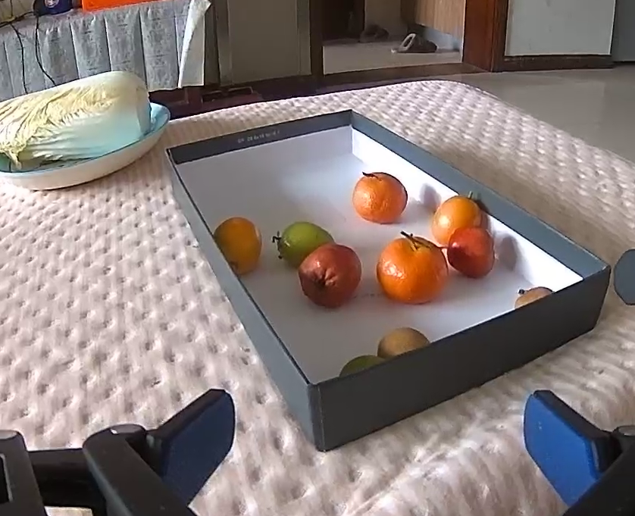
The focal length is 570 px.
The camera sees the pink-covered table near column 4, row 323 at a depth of 32.9 cm.
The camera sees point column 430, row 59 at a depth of 289.7 cm.
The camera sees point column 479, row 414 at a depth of 24.3 cm.
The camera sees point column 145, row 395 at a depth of 27.2 cm.
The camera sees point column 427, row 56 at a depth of 299.5 cm.
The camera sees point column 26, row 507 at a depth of 6.9 cm.
